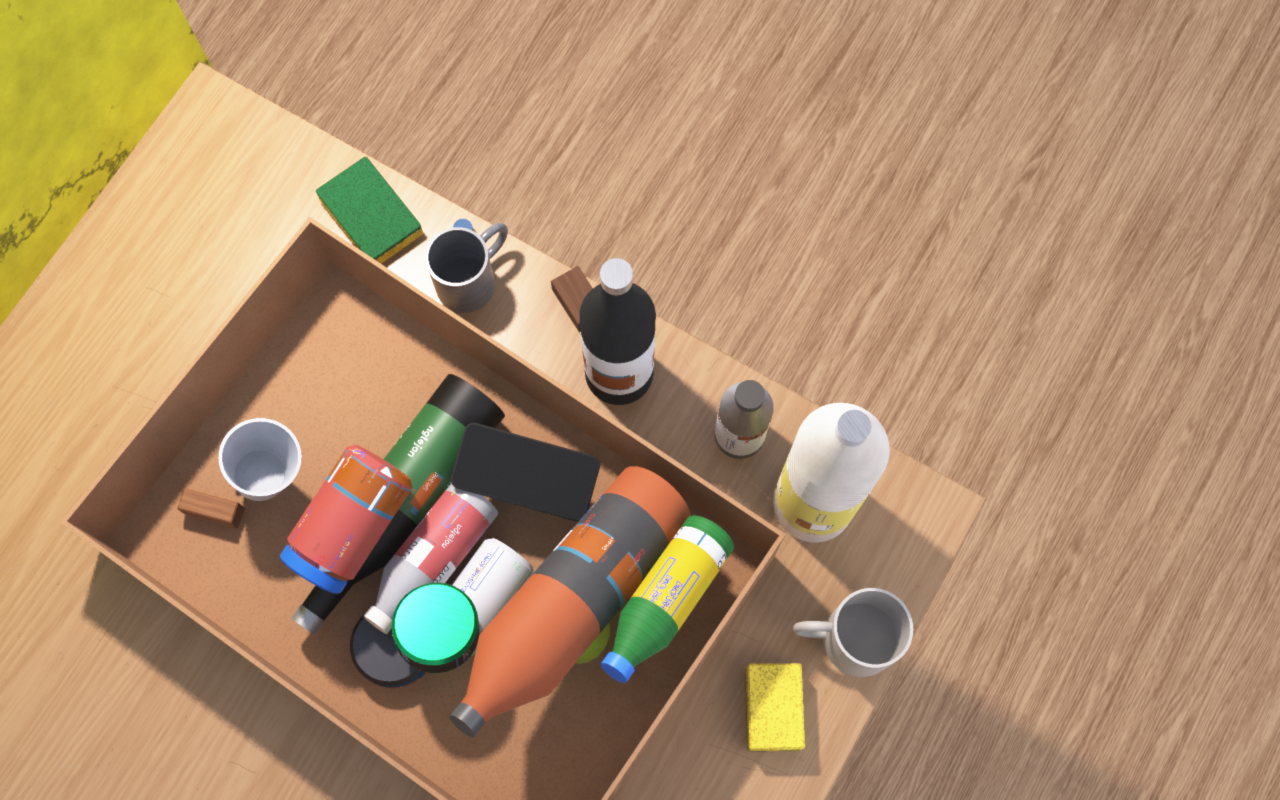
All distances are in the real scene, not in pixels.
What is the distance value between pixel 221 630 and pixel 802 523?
60.2 cm

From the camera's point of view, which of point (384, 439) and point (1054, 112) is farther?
point (1054, 112)

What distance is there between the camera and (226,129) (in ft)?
5.724

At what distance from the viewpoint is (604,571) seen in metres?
1.449

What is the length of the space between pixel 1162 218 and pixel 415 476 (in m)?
1.581

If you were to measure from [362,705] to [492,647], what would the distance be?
0.230 m

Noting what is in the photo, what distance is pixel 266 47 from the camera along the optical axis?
2667 millimetres

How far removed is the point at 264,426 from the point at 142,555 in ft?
0.690

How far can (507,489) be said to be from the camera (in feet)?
5.052

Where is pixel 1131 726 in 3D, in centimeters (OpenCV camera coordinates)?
(76.6, 50.9, 233.9)

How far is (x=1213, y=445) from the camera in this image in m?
2.468

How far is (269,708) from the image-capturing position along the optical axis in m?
1.558

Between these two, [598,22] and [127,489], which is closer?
[127,489]

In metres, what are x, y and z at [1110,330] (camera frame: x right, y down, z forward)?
(0.792, -0.117, 2.524)

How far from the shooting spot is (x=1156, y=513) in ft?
7.989

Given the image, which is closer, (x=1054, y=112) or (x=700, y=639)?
(x=700, y=639)

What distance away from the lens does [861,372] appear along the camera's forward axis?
2.501 metres
